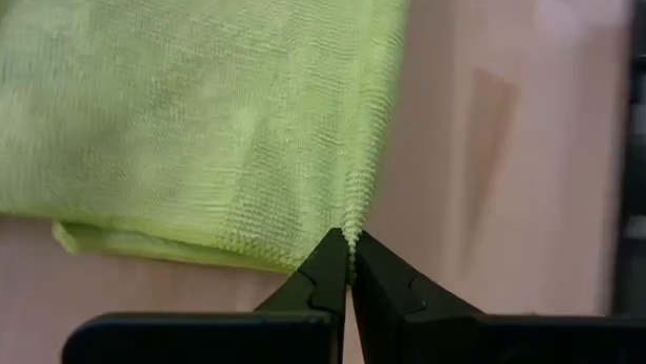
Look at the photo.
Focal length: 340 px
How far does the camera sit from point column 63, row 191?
11.2 centimeters from the camera.
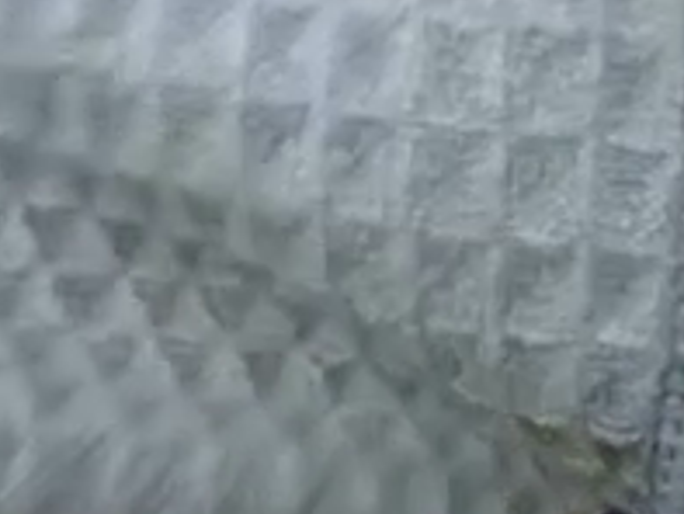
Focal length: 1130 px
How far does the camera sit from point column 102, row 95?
11.7 centimeters from the camera.
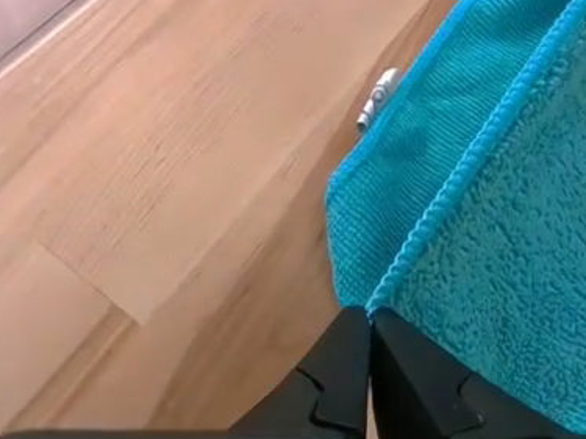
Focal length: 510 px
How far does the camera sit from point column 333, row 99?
18.2 centimeters from the camera.
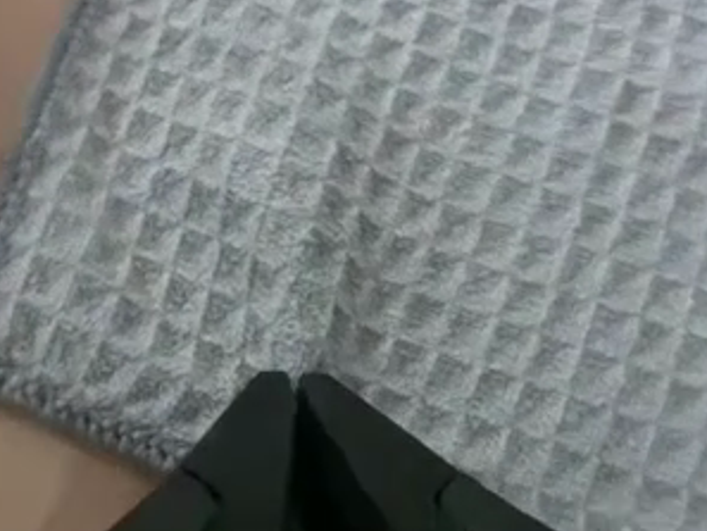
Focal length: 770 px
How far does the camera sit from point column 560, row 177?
13.2 centimeters from the camera.
